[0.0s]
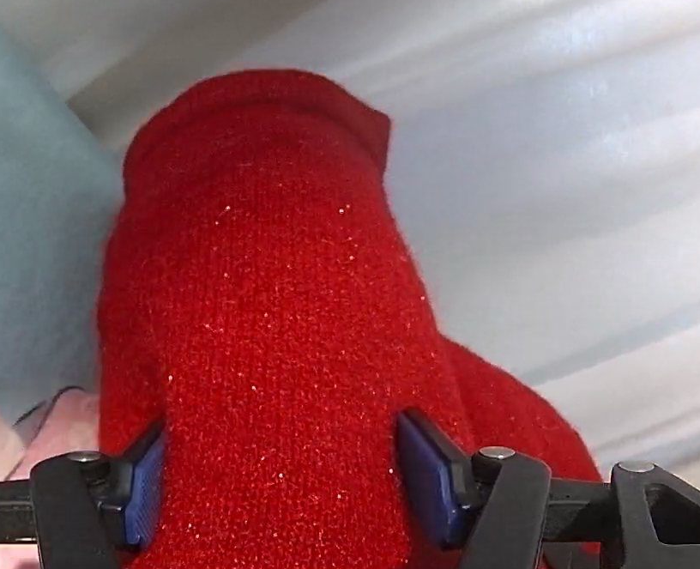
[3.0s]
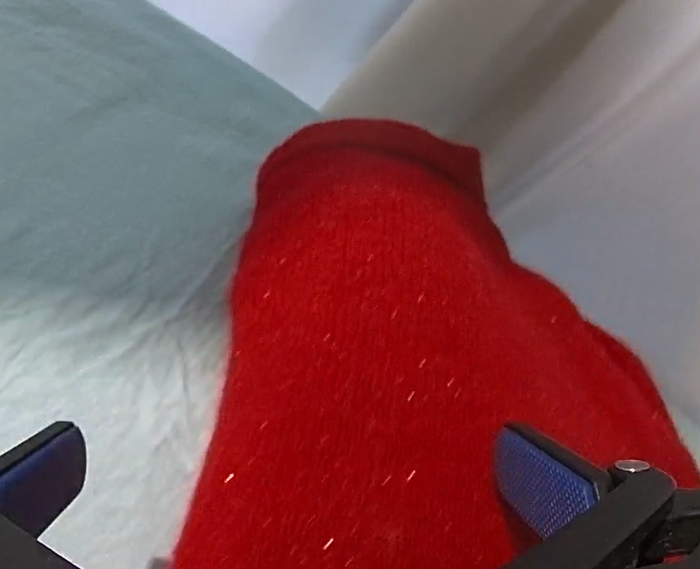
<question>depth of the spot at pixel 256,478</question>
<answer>It's 0.159 m away.</answer>
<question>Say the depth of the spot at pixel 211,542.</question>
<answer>Approximately 0.148 m.</answer>
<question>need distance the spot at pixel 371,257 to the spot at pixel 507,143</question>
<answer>Around 0.284 m.</answer>
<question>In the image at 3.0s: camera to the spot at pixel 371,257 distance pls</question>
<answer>Approximately 0.218 m.</answer>
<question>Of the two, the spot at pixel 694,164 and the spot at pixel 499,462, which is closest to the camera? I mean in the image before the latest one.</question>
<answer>That would be the spot at pixel 499,462.</answer>
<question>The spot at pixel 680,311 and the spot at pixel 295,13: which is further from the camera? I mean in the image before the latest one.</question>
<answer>The spot at pixel 680,311.</answer>
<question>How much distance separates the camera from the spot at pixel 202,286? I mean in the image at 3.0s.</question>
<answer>Depth: 0.284 m.</answer>
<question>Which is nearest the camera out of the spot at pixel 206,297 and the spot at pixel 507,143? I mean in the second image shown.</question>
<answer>The spot at pixel 206,297 is nearer the lens.</answer>
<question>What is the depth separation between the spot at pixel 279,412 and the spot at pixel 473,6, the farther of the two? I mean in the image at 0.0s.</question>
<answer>Roughly 0.178 m.</answer>
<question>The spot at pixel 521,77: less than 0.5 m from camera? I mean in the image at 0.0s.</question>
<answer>yes</answer>
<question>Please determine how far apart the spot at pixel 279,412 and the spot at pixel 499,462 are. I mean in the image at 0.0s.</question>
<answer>About 0.047 m apart.</answer>
